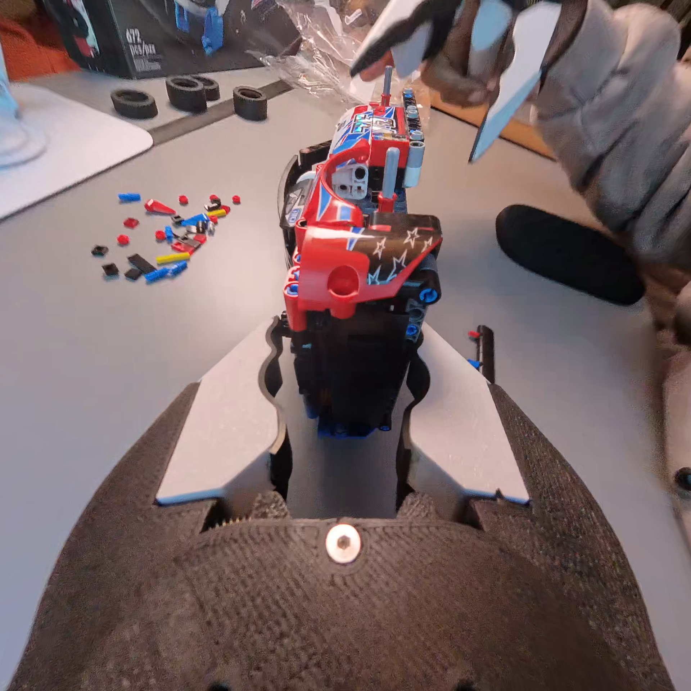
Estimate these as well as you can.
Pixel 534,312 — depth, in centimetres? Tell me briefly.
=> Around 29.8 cm.
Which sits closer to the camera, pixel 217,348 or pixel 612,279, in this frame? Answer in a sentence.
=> Pixel 217,348 sits closer.
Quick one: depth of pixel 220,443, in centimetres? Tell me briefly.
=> 7.2 cm, roughly.
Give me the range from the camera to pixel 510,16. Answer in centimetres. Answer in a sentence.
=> That's 21.2 cm.
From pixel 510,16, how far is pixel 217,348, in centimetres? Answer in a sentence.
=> That's roughly 31.9 cm.
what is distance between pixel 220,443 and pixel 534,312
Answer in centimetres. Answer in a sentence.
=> I'd say 32.4 cm.
